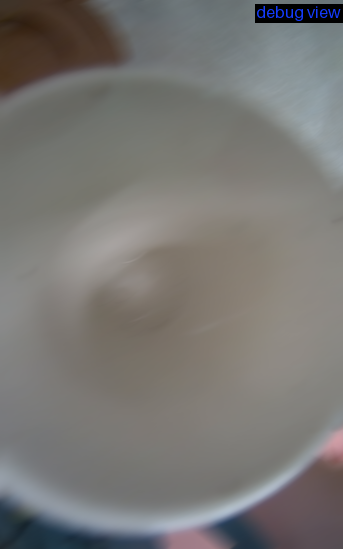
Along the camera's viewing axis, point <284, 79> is 20.1cm out.
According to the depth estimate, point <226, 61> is 18.0cm from the camera.
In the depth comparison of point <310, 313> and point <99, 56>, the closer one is point <310, 313>.
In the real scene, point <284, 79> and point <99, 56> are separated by 17.6cm, point to point.
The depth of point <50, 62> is 12.5cm.
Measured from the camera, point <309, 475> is 10.3cm away.
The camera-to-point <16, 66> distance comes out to 11.9cm.
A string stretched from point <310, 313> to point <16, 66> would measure 20.7cm.
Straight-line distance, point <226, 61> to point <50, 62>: 14.5cm.
